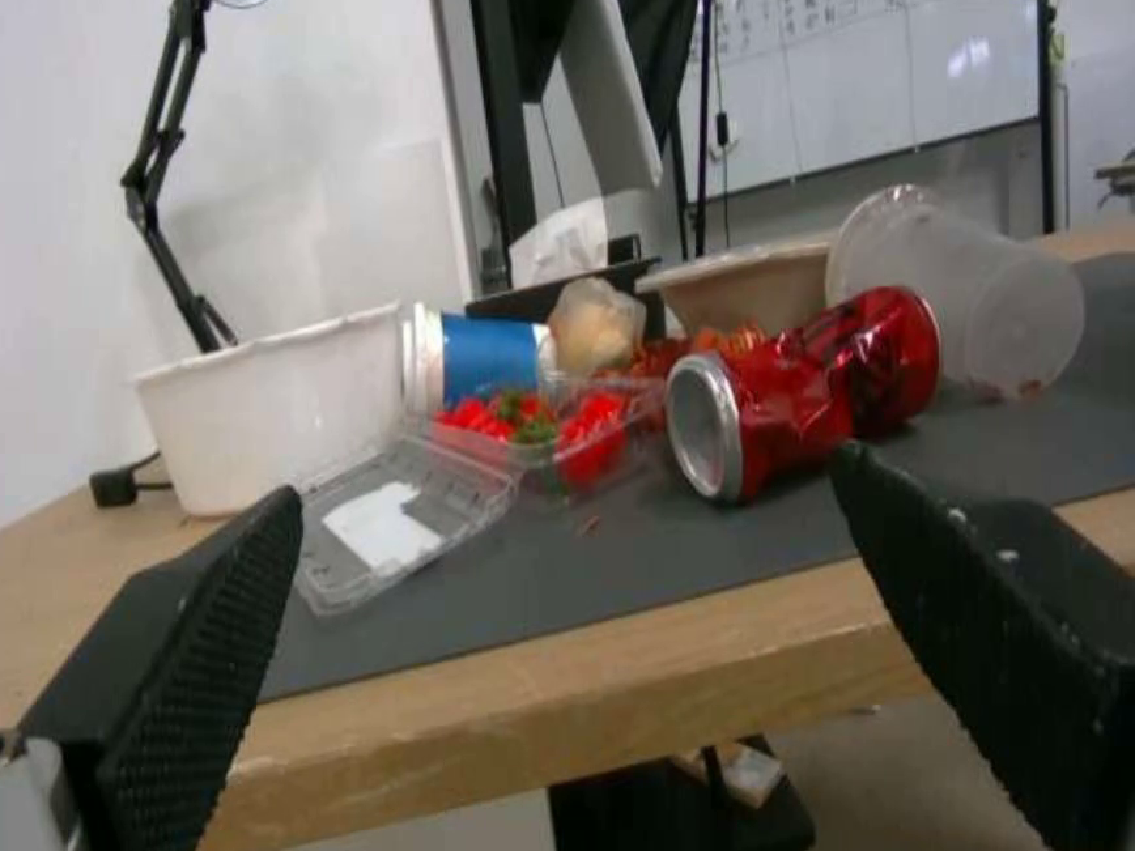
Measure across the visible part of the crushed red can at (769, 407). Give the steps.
Physical span ~ 13.2 cm
Edge pixels: (672, 444), (940, 345)
Span in pixels = sqrt((940 - 672)**2 + (444 - 345)**2) = 286 px
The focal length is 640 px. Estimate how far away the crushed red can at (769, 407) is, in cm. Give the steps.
Depth = focal length * physical span / span in pixels = 640 * 13.2 / 286 = 29.5 cm
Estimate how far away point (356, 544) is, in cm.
35.0
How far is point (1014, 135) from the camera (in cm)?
284.2
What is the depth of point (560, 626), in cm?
23.3
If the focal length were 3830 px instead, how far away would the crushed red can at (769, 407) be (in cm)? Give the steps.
Depth = focal length * physical span / span in pixels = 3830 * 13.2 / 286 = 176.8 cm
